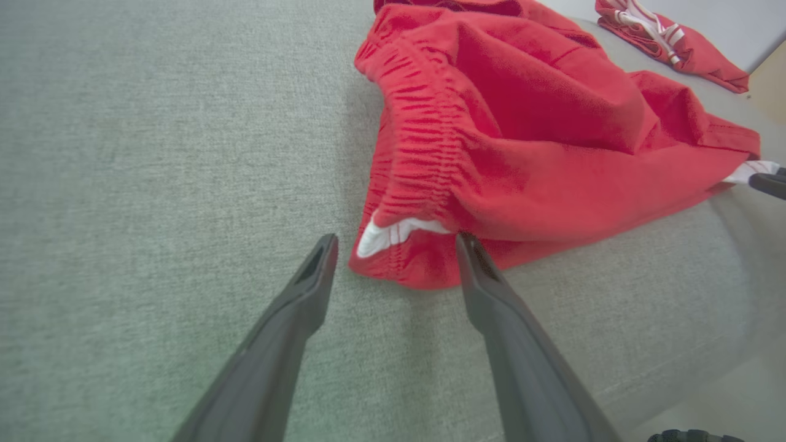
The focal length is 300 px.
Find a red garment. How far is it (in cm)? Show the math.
Pixel: (700, 60)
Edges: (663, 62), (681, 26)
Span in pixels = √((681 - 663)² + (62 - 26)²) = 40 px
Actual span ≈ 4.5 cm
Depth = focal length · actual span / span in pixels = 300 · 4.5 / 40 = 33.8 cm
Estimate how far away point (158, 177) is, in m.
0.119
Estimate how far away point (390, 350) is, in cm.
11.3
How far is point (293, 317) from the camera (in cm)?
7.4
